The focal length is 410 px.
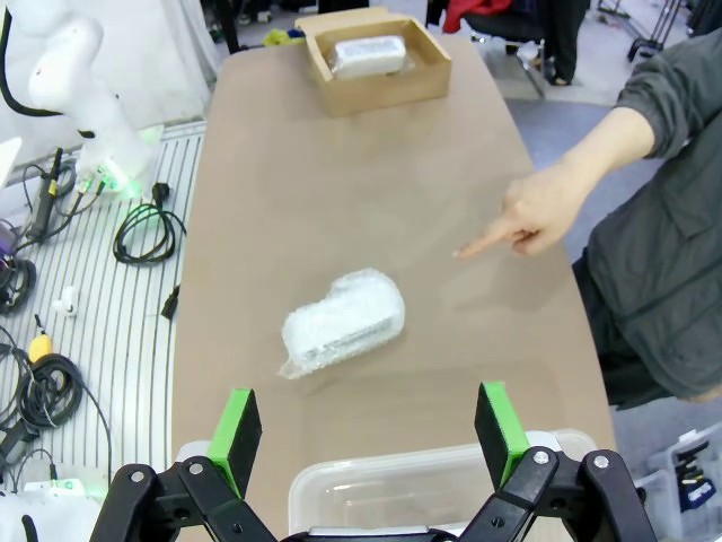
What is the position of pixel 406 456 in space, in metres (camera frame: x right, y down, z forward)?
(0.044, 0.175, 0.382)

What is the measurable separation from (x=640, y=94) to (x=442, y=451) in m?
0.521

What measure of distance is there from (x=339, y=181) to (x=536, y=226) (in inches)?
13.30

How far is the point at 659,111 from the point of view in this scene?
16.23 inches

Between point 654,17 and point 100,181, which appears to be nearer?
point 100,181

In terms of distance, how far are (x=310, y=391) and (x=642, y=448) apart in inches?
56.70

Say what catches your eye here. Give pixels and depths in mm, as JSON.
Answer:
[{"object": "open cardboard box", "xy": [417, 81], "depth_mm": 703}, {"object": "bubble-wrapped clock", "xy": [344, 321], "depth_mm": 468}]

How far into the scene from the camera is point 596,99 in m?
2.087

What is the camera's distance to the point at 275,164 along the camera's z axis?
2.246 feet

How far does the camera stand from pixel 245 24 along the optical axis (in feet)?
7.978

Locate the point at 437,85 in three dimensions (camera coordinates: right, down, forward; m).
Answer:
(0.144, -0.374, 0.721)

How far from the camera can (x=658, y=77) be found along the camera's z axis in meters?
0.418

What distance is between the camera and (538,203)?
0.435 metres

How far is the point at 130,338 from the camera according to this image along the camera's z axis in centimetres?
69.0

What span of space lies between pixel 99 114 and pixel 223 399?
649 mm

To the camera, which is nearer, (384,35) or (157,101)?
(384,35)

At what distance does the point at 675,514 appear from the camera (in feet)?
3.418

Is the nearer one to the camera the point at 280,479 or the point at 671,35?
the point at 280,479
